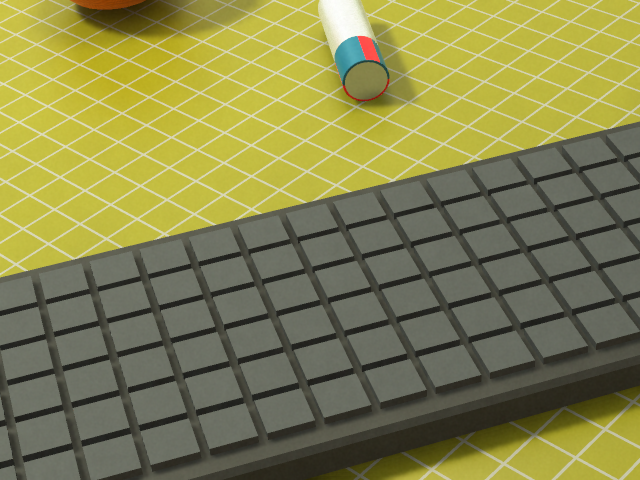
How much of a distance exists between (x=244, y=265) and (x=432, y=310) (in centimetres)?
7.3

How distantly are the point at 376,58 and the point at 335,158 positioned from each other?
0.177 feet

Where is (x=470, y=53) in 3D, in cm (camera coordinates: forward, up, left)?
(68.2, 8.5, -6.9)

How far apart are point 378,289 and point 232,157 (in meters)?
0.126

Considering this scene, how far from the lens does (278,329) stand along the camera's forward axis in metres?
0.517

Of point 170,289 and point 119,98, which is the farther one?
point 119,98

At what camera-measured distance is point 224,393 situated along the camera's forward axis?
48.9cm

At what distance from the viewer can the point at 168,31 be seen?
72.0 centimetres

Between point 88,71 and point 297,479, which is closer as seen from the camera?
point 297,479

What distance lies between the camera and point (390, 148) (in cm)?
62.6

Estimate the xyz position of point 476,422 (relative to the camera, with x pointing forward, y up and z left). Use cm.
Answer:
(48.5, -6.0, -5.1)

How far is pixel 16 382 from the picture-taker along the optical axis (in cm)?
50.5

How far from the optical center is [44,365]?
0.507 metres

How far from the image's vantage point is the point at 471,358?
1.619 feet

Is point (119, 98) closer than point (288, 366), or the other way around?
point (288, 366)

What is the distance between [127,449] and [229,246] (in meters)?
0.106

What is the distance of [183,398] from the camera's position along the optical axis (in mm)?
493
